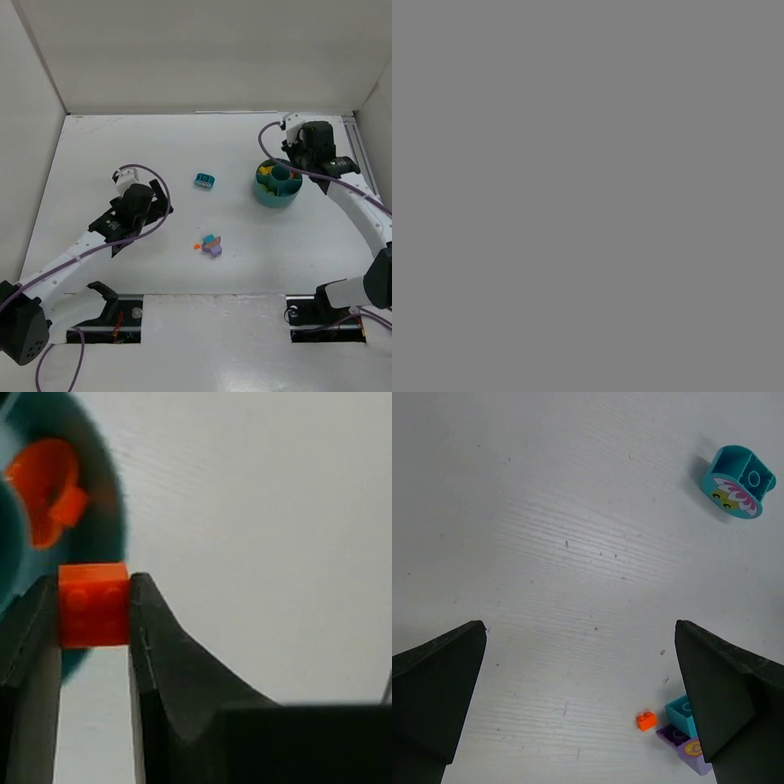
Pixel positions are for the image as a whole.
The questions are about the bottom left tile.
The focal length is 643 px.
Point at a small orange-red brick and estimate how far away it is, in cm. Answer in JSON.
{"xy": [93, 603], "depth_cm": 14.2}
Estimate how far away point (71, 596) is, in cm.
14.0
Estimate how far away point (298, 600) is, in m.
0.389
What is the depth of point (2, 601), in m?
0.207
